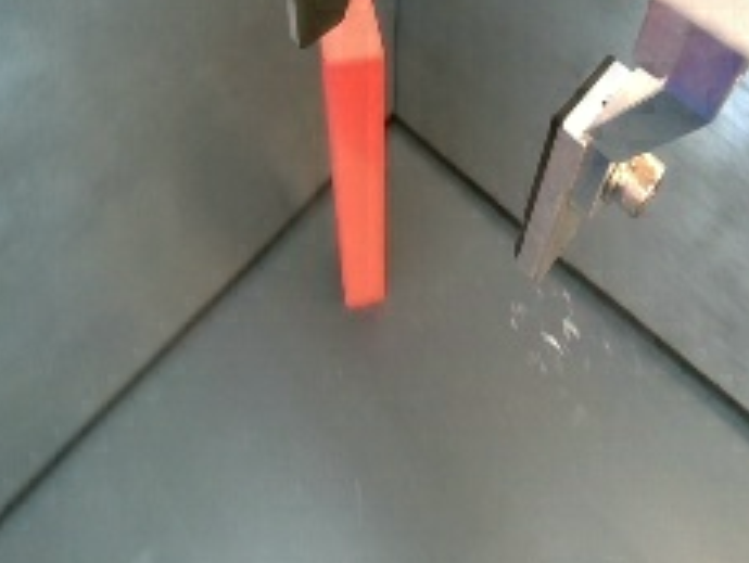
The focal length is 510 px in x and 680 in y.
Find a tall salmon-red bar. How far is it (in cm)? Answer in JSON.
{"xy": [353, 53], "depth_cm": 22.3}
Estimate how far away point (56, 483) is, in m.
0.284
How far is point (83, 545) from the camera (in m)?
0.269
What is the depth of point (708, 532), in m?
0.272
